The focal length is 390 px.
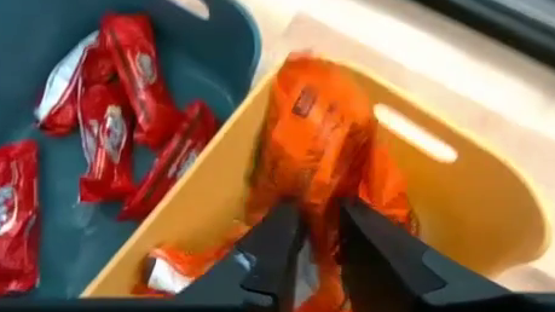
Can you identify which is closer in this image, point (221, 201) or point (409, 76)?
point (221, 201)

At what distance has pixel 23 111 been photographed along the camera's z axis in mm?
252

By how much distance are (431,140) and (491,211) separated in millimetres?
43

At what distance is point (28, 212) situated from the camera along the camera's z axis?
0.741 ft

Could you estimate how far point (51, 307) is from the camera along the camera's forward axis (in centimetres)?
3.4

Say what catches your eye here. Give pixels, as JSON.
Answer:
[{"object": "crinkly orange-wrapped candy", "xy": [310, 134]}]

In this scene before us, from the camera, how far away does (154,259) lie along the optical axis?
17.2 cm

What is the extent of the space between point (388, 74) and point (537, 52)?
109 mm

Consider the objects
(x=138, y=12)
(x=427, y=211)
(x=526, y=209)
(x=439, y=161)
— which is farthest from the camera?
(x=138, y=12)

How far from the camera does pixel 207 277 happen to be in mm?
63

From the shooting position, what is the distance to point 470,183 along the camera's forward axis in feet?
0.611

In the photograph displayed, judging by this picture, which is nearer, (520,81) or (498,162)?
(498,162)

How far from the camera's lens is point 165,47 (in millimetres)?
270

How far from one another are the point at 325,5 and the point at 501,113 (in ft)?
0.486

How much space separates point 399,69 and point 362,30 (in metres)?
0.041

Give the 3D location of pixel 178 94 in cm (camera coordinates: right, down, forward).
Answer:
(-6.6, -4.1, 26.3)

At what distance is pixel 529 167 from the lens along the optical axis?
25.1 cm

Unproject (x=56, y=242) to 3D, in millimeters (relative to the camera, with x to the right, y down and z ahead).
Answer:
(-130, 51, 233)
